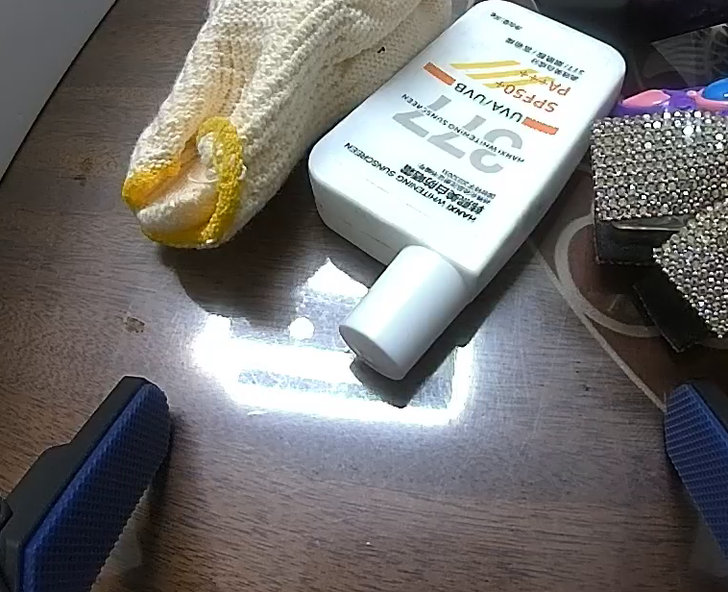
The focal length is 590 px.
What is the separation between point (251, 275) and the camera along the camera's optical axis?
14.4 cm

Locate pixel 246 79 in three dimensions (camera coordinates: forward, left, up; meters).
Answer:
(0.138, 0.030, 0.053)

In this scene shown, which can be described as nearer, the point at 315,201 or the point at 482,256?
the point at 482,256

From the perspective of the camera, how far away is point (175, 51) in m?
0.19

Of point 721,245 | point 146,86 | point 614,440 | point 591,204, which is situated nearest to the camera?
point 721,245

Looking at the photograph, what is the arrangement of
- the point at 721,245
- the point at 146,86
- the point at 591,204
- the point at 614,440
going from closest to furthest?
the point at 721,245
the point at 614,440
the point at 591,204
the point at 146,86

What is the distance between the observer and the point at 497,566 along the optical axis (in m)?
0.11

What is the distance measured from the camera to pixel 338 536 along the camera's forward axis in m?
0.11

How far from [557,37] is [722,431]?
11.9cm

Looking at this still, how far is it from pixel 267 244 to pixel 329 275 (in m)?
0.02

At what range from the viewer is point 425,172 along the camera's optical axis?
0.438ft

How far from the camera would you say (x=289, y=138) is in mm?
136

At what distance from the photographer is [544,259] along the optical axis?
13.9 centimetres

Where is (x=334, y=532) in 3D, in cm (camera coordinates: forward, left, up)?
(11.4, 0.7, -4.8)

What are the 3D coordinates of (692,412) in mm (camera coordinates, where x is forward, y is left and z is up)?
(101, -62, -24)

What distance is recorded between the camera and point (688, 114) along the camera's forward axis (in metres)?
0.10

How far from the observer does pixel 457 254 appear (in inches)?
4.82

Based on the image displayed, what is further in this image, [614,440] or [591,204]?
[591,204]

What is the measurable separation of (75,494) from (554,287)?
0.360 ft

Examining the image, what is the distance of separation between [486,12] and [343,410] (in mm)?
121

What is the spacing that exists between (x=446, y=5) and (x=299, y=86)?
55 mm

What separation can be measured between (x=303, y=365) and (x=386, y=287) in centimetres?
2.8
